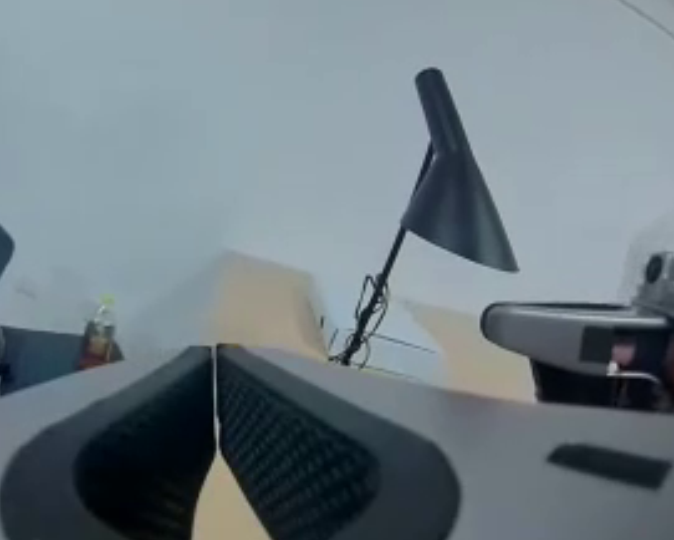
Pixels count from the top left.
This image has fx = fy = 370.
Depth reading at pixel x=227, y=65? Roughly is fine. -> 1.04 m
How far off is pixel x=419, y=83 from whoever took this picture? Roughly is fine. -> 0.53 m
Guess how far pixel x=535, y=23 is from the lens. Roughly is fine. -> 1.22 m
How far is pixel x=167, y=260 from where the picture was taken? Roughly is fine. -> 1.19 m
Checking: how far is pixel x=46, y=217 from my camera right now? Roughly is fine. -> 1.06 m
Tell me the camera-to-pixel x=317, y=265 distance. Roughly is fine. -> 1.30 m
